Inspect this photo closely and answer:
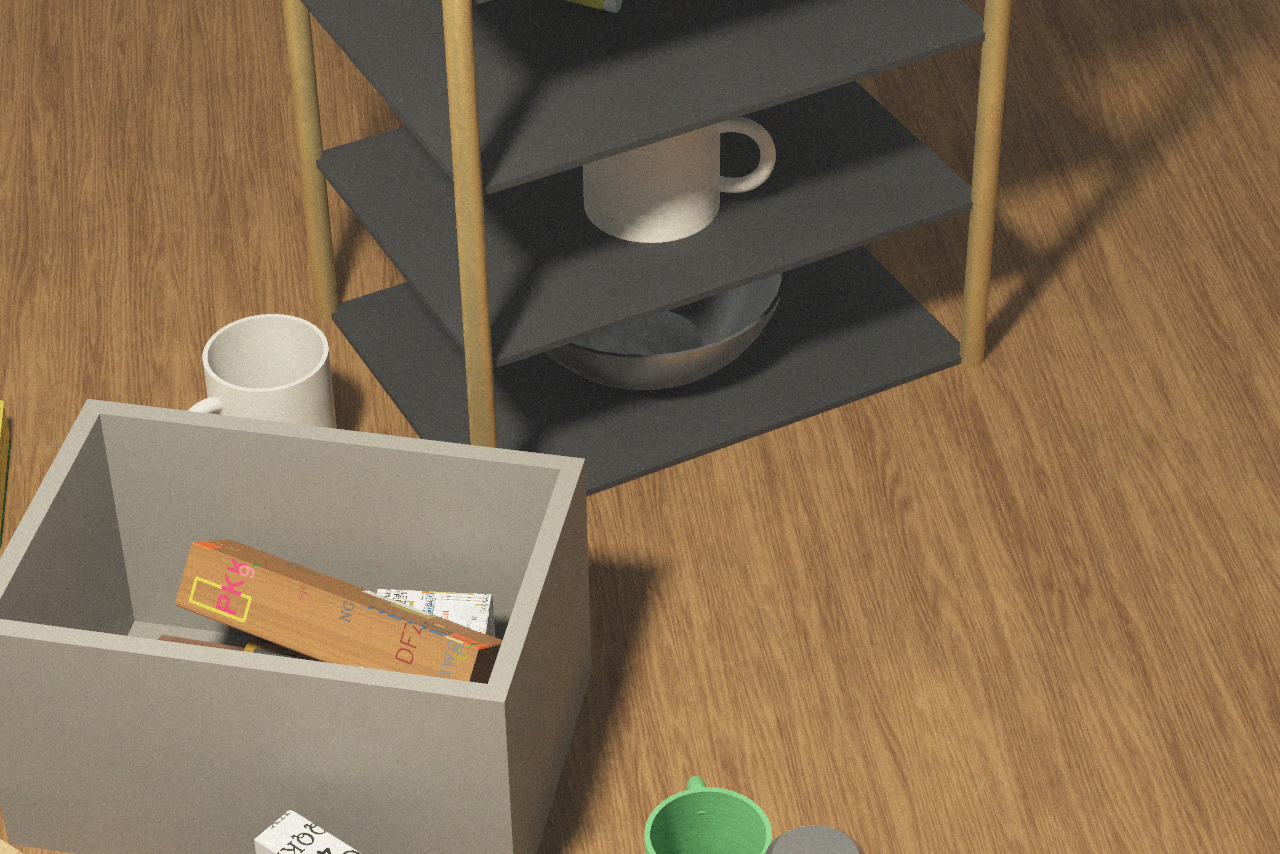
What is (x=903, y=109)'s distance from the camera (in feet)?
7.414

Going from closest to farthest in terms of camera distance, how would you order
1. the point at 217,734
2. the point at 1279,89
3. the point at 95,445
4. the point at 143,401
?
the point at 217,734 → the point at 95,445 → the point at 143,401 → the point at 1279,89

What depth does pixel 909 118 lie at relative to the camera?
2250mm

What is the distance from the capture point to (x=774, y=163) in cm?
189.8

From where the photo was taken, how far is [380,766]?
158.2cm

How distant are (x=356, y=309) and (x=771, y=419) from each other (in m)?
0.314

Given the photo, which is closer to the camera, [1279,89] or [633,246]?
[633,246]

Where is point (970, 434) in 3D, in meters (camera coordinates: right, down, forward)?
(0.221, 0.005, 1.959)

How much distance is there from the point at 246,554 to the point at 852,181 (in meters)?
0.498

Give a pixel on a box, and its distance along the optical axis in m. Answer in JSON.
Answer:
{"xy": [328, 615], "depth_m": 1.681}

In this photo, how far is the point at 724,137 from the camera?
1.993 meters

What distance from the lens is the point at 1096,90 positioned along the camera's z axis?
2.277 metres

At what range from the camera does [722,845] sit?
160.0 centimetres

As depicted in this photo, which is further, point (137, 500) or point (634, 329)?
point (634, 329)

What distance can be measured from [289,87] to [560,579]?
769mm

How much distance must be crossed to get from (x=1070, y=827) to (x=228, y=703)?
48.9 cm

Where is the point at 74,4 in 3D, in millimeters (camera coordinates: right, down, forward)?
(-461, -345, 2393)

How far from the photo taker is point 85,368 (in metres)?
2.025
